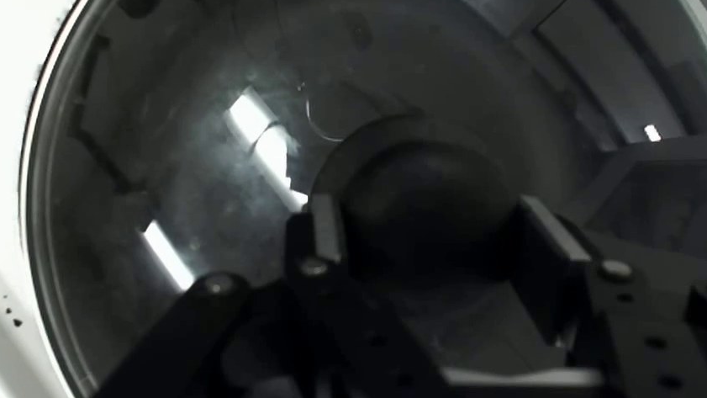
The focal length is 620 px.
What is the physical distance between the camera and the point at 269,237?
20.0 centimetres

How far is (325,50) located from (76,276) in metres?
0.112

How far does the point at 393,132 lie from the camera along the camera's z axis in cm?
15.8

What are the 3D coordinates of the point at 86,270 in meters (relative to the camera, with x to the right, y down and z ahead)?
(-0.090, 0.024, 0.203)

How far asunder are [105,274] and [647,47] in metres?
0.191

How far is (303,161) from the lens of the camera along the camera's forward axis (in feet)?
0.653

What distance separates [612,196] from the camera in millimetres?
204

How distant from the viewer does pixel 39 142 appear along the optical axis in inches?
7.75

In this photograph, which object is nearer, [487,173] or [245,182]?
[487,173]

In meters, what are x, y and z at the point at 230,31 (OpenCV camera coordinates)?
(-0.041, -0.056, 0.202)

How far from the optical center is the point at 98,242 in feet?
0.666

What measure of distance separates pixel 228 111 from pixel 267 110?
13 millimetres

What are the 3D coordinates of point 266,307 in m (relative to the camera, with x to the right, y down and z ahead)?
(-0.017, 0.021, 0.120)

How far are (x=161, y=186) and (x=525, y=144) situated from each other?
0.121 metres

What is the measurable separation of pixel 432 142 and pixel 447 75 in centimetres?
5.7

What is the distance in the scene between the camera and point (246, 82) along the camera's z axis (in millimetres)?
201

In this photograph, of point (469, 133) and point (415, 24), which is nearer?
point (469, 133)

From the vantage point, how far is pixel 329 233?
14.3 cm

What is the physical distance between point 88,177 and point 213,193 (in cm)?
4.4

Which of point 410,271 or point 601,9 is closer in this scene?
point 410,271

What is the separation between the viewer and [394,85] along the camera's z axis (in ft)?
0.656
